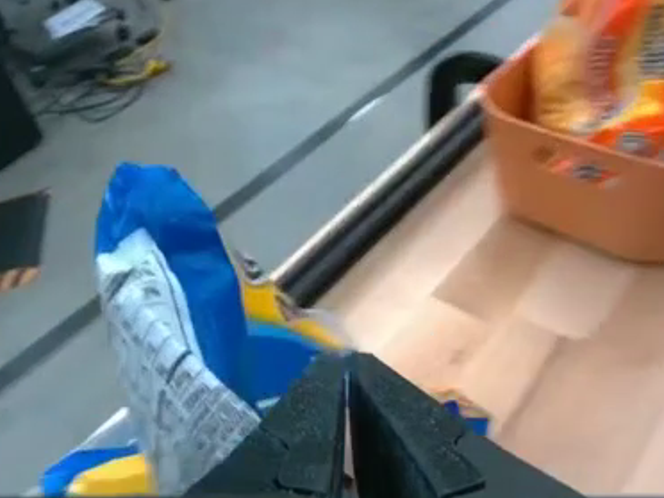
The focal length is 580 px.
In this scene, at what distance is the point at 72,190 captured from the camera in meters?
2.056

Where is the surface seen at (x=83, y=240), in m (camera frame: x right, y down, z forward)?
(-0.811, -0.030, 1.829)

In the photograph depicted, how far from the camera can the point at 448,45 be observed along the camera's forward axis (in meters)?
2.448

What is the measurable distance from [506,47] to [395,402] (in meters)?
2.515

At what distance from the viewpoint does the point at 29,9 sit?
3045mm

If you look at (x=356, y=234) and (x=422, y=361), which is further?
(x=356, y=234)

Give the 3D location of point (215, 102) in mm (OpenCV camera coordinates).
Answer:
(-487, -604, 2394)

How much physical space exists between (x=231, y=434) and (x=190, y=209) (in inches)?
1.78

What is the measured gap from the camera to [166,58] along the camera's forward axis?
279.6 cm

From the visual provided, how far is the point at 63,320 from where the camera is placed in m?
1.568

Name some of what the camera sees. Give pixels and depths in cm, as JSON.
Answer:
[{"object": "orange bin", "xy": [609, 200], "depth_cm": 32.6}]

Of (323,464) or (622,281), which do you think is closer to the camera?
(323,464)

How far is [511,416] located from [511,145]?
0.160 metres

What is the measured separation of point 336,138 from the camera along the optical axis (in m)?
2.069

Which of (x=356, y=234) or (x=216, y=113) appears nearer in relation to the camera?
(x=356, y=234)

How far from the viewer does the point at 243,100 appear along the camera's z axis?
7.776 feet

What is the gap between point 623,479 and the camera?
0.837 ft

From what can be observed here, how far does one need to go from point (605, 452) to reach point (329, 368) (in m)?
0.221
